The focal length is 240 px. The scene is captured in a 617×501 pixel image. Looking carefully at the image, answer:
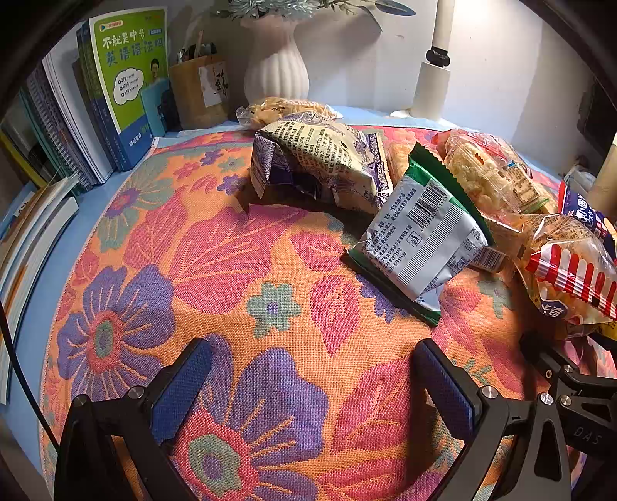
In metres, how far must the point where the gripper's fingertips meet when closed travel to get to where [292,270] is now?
0.037

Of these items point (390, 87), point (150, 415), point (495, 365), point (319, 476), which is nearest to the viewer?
point (150, 415)

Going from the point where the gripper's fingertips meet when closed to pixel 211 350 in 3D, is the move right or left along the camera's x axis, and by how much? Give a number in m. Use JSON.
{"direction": "left", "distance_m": 0.048}

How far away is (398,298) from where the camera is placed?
0.410 ft

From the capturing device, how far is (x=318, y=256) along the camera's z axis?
140mm

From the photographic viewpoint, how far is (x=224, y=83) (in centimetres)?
26.4

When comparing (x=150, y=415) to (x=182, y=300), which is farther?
(x=182, y=300)

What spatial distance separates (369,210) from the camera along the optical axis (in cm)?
14.0

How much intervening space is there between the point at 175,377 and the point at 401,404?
98 millimetres

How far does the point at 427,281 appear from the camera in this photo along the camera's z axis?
0.108 metres

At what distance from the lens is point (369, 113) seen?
0.321 meters

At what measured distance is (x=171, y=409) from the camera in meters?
0.066

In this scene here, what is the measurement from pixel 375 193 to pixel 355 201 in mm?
15

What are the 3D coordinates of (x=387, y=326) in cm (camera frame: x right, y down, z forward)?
(4.0, 2.8, 11.6)

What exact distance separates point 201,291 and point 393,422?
12.0cm

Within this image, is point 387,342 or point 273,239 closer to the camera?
point 387,342

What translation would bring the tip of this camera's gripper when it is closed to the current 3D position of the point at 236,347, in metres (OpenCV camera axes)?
(-0.035, 0.002, -0.023)

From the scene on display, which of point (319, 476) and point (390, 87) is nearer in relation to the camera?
point (319, 476)

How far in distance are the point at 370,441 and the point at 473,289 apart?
110 mm

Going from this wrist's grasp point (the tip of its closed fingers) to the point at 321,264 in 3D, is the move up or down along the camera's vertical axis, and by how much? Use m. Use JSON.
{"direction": "up", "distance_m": 0.039}

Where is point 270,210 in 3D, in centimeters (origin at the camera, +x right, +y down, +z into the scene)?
(-2.8, -4.3, 16.2)

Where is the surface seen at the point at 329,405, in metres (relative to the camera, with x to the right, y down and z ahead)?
(0.009, 0.059, 0.093)

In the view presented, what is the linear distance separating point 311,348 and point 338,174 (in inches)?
3.84

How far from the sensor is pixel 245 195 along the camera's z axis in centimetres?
17.1

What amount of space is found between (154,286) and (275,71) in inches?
11.42

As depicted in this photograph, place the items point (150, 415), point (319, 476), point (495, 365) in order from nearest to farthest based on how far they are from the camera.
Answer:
point (150, 415) < point (319, 476) < point (495, 365)

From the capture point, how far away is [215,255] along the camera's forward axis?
139 millimetres
